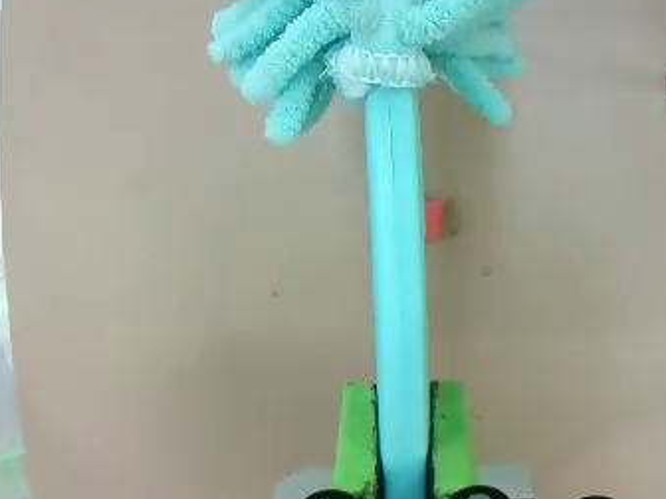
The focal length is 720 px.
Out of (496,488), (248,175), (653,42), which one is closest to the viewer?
(496,488)

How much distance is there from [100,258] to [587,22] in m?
0.31

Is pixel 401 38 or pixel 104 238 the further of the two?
pixel 104 238

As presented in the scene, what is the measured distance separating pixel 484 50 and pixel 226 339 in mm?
309

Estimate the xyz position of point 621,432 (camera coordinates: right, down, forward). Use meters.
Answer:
(0.148, 0.096, 0.347)

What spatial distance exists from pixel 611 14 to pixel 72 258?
0.34 m

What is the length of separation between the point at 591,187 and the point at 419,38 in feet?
0.84

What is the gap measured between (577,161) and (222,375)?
0.23 meters

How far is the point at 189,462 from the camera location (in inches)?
16.60

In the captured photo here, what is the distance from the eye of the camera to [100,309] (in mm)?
432

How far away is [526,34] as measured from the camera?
0.35m

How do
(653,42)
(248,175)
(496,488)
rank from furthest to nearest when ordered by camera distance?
(248,175), (653,42), (496,488)

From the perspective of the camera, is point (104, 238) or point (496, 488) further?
point (104, 238)

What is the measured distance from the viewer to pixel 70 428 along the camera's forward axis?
17.60 inches

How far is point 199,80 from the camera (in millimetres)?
400

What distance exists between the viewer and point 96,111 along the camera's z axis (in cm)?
42.2

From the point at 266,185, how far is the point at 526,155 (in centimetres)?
14.0

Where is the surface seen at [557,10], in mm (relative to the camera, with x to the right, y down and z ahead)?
(114, -120, 340)

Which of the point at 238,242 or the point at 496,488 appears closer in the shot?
the point at 496,488

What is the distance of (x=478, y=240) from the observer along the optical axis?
362 millimetres

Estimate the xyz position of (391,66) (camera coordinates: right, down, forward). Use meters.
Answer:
(0.009, -0.030, 0.114)

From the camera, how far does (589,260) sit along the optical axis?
0.35 m

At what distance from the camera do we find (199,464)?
420mm
